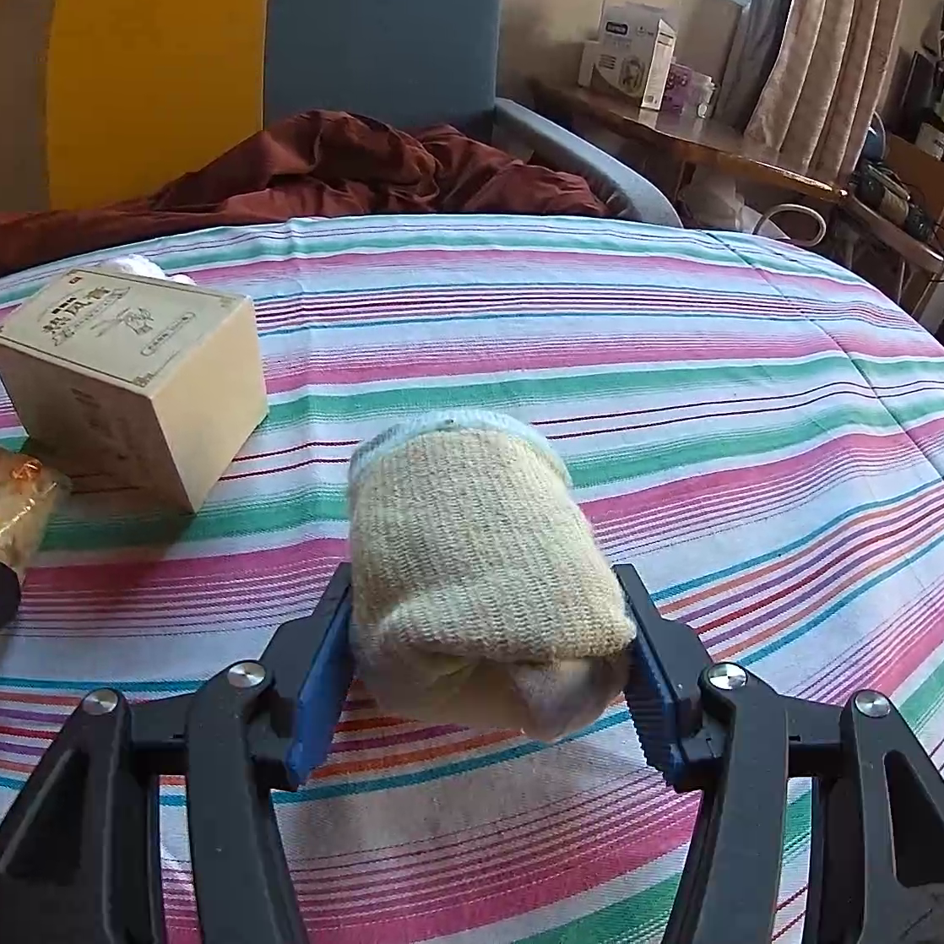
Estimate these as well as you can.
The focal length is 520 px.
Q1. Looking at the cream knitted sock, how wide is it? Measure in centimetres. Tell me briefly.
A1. A gripper closing on the cream knitted sock needs an opening of about 4.9 centimeters.

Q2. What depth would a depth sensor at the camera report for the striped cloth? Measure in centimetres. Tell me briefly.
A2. From the viewpoint of this photo, the striped cloth is 18.9 centimeters away.

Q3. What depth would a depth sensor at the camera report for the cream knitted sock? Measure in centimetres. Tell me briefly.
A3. Measured from the camera, the cream knitted sock is 8.7 centimeters away.

